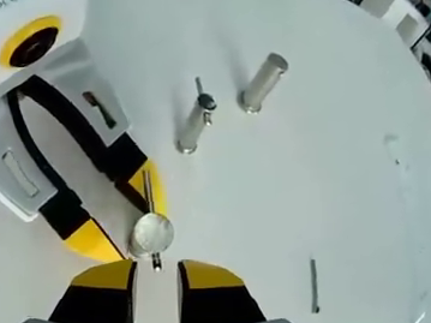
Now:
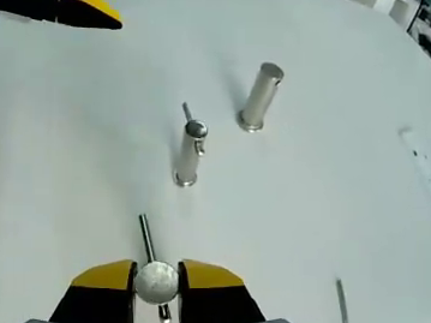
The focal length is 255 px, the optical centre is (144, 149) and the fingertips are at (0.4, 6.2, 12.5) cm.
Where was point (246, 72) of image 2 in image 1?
[251, 58]
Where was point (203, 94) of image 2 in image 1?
[209, 71]
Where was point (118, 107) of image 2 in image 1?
[128, 71]
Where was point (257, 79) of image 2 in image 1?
[262, 67]
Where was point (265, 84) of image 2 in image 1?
[269, 72]
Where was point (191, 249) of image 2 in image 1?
[185, 210]
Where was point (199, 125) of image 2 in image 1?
[210, 99]
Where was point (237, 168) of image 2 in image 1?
[234, 144]
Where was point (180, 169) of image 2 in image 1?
[182, 137]
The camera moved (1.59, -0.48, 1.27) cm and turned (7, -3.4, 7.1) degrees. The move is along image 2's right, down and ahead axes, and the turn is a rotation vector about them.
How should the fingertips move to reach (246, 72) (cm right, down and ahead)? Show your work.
In image 1: (251, 58)
Lens distortion: too large to triangulate
Estimated depth: about 25.9 cm
Right of the camera: about 11.4 cm
Down from the camera: about -8.5 cm
From the fingertips = (right, down, depth) - fingertips = (11.4, -8.5, 25.9) - (0.4, 6.2, 12.5) = (11.0, -14.7, 13.4) cm
If I closed now, would that point be between the fingertips? no
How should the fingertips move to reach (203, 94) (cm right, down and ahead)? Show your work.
In image 1: (209, 71)
Lens distortion: too large to triangulate
Estimated depth: about 24.1 cm
Right of the camera: about 5.8 cm
Down from the camera: about -5.4 cm
From the fingertips = (right, down, depth) - fingertips = (5.8, -5.4, 24.1) - (0.4, 6.2, 12.5) = (5.4, -11.6, 11.6) cm
If I closed now, would that point be between the fingertips? no
